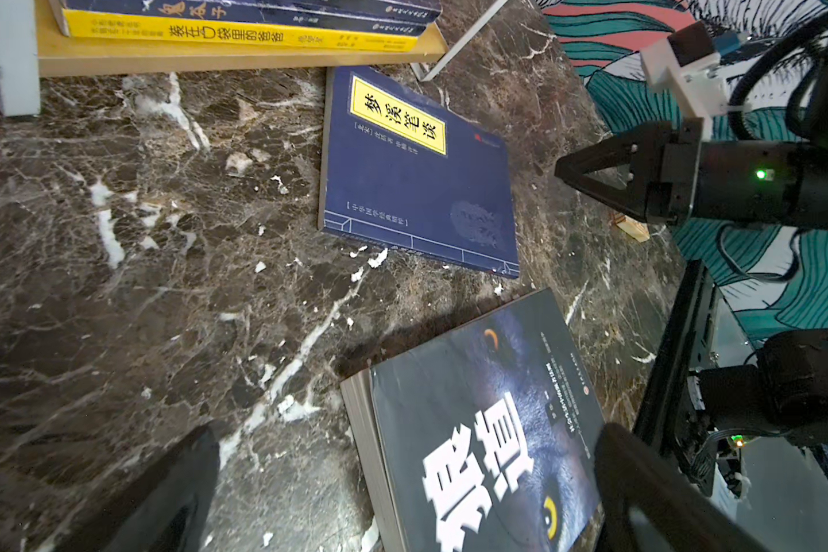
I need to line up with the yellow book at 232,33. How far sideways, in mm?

85 to the left

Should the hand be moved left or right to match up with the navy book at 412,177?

right

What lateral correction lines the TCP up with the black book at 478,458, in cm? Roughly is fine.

5 to the right

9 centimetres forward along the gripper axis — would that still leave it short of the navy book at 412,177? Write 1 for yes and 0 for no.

1

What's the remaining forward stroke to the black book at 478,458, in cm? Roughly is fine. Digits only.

8

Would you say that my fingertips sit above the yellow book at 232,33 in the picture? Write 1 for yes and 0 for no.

0

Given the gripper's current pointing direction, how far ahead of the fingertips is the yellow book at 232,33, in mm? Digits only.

158

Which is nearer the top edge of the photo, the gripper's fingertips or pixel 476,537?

the gripper's fingertips

